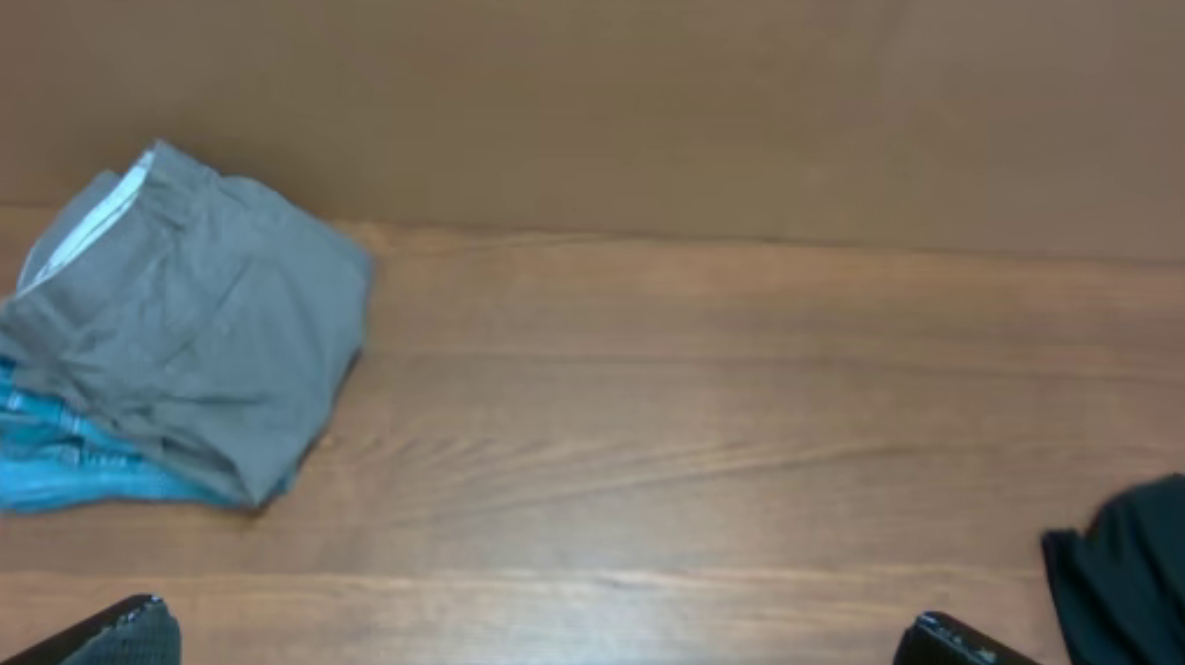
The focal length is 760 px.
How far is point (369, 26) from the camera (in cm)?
59.3
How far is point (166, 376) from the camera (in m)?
0.576
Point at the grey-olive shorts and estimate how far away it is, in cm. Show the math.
Location: (178, 320)
Edge pixels: (44, 233), (335, 392)
Span in pixels = sqrt((335 - 44)^2 + (392 - 233)^2) = 332 px
True span: about 25.7 cm
Distance from the camera = focal length * true span / span in pixels = 760 * 25.7 / 332 = 58.8 cm
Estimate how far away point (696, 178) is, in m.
0.761
